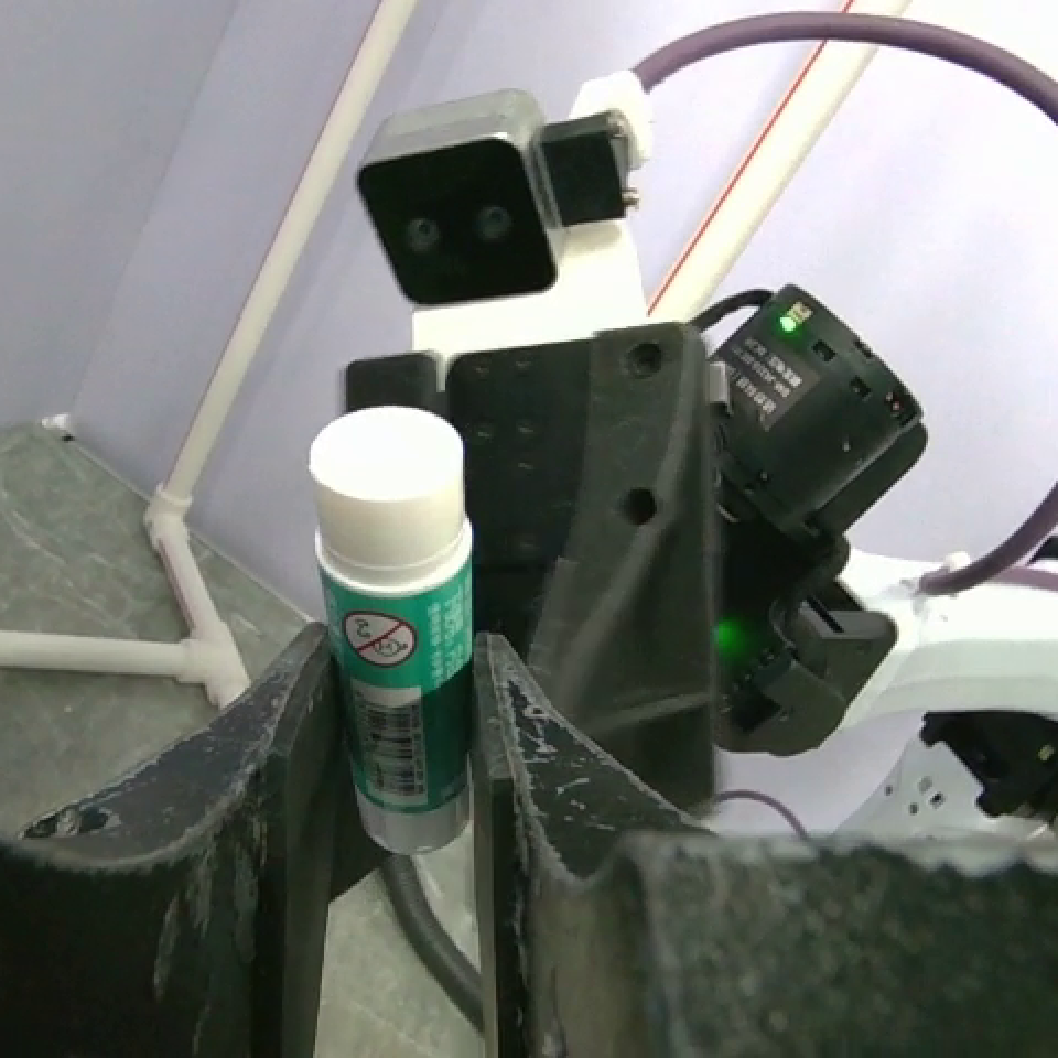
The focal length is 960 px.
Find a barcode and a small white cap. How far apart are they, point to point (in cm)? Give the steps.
Barcode: pixel (386, 706), depth ≈ 12.5 cm
Small white cap: pixel (386, 452), depth ≈ 10.8 cm
Offset in the image plane ≈ 3.2 cm
Depth offset = 12.5 - 10.8 = 1.7 cm
Distance = √(offset in the image plane² + depth offset²) = √(3.2² + 1.7²) = 3.6 cm
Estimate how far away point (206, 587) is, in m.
0.865
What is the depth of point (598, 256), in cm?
22.4
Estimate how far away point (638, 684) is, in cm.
19.2
